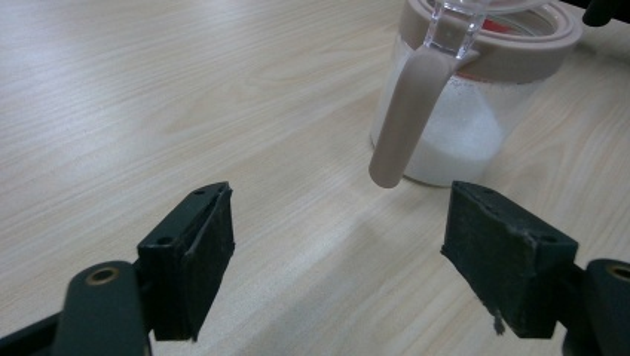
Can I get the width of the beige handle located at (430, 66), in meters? 0.016 meters
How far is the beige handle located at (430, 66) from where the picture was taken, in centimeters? 12.4 centimeters
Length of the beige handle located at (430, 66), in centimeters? 6.7 centimeters
